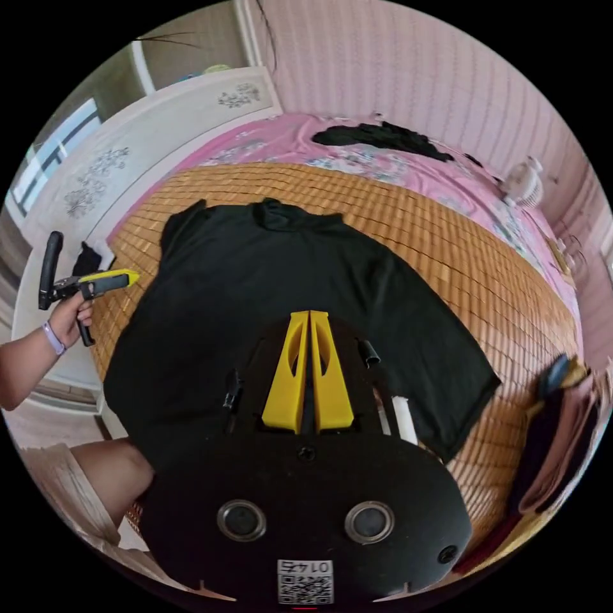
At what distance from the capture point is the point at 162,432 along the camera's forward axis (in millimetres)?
223

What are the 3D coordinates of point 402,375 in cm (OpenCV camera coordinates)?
(14.5, 9.2, 23.6)

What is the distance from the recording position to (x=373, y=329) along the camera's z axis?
266 mm

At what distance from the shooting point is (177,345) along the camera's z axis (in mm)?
278

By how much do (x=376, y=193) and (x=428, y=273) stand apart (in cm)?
27.2

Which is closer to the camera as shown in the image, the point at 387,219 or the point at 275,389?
the point at 275,389

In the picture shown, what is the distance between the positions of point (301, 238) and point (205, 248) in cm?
21.3

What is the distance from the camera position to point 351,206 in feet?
1.249

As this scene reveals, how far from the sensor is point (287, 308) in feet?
0.950

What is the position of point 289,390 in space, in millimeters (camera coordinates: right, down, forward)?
(-6, 31, 69)

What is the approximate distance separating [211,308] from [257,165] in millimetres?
589

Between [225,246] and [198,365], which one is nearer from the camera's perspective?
[198,365]

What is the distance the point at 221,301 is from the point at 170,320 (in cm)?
12.2

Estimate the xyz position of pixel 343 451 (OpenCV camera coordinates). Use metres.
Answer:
(0.012, 0.041, 0.044)

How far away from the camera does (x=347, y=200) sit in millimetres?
393

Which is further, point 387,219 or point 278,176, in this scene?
point 278,176

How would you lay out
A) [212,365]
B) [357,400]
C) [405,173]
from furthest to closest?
[405,173]
[212,365]
[357,400]

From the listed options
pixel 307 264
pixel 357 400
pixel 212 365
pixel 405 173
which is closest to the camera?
pixel 357 400

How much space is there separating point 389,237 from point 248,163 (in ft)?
2.057

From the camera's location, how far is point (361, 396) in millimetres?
65

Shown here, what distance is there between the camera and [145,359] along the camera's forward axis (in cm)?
27.2

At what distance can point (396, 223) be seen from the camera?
34.7 cm

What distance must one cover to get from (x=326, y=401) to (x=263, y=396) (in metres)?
0.025
